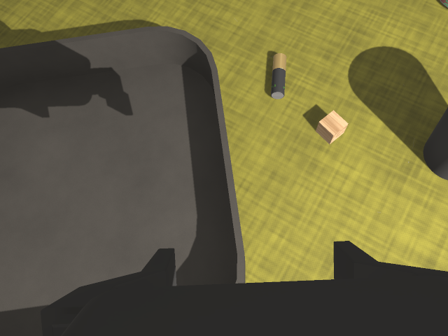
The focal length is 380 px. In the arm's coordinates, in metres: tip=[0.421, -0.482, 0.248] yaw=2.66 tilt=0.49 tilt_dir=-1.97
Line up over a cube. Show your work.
Cube: at (331, 127)
Where the gripper would land: (251, 296)
Offset right in the image ≈ 0.088 m
Offset up in the image ≈ 0.152 m
Image right, in the arm's axes = (cos(yaw), sin(yaw)) = (cos(2.66), sin(2.66)) = (-0.886, 0.463)
Image up, in the arm's axes = (-sin(yaw), cos(yaw)) = (-0.463, -0.886)
Move = offset right × image right + offset up × image up = 0.088 × (-0.886, 0.463) + 0.152 × (-0.463, -0.886) = (-0.148, -0.094) m
Target = tip + move = (0.421, -0.482) + (-0.148, -0.094) = (0.273, -0.576) m
Length of the move = √((-0.148)² + (-0.094)²) = 0.175 m
Lined up already (within 0.02 m)? 0.175 ≥ 0.02, so no
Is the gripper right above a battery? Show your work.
Battery: at (278, 76)
Where the gripper would land: (251, 296)
Offset right in the image ≈ 0.043 m
Offset up in the image ≈ 0.219 m
Image right, in the arm's axes = (cos(yaw), sin(yaw)) = (cos(2.66), sin(2.66)) = (-0.886, 0.463)
Image up, in the arm's axes = (-sin(yaw), cos(yaw)) = (-0.463, -0.886)
Move = offset right × image right + offset up × image up = 0.043 × (-0.886, 0.463) + 0.219 × (-0.463, -0.886) = (-0.139, -0.174) m
Target = tip + move = (0.421, -0.482) + (-0.139, -0.174) = (0.282, -0.656) m
Length of the move = √((-0.139)² + (-0.174)²) = 0.223 m
Lined up (within 0.02 m)? 0.223 ≥ 0.02, so no
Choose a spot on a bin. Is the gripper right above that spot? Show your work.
Bin: at (111, 167)
Where the gripper would land: (251, 296)
Offset right in the image ≈ -0.135 m
Offset up in the image ≈ 0.130 m
Image right, in the arm's axes = (cos(yaw), sin(yaw)) = (cos(2.66), sin(2.66)) = (-0.886, 0.463)
Image up, in the arm's axes = (-sin(yaw), cos(yaw)) = (-0.463, -0.886)
Move = offset right × image right + offset up × image up = -0.135 × (-0.886, 0.463) + 0.130 × (-0.463, -0.886) = (0.059, -0.178) m
Target = tip + move = (0.421, -0.482) + (0.059, -0.178) = (0.480, -0.660) m
Length of the move = √(0.059² + (-0.178)²) = 0.188 m
Lined up (within 0.02 m)? 0.188 ≥ 0.02, so no
